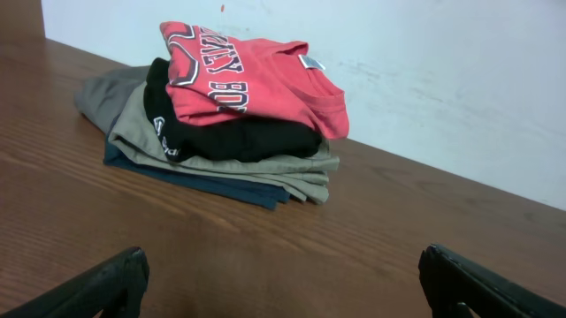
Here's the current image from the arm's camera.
> In the wrist cam view, is the red fabric seen at (x=236, y=79) up or down from where the gripper points, and by how much?
Up 0.3in
> find the forward offset of the black garment seen at (x=252, y=138) from the fingertips along the gripper's pointing direction
9.7in
> Would the hand remain short of the red fabric seen at (x=236, y=79) following a 7.1in forward move along its axis? Return a boolean.
True
> How far is the black garment seen at (x=252, y=138) laterally from where the fingertips are?
Left 1.5in
> Relative to my fingertips, how far to the side is the red fabric seen at (x=236, y=79)?
Left 2.3in
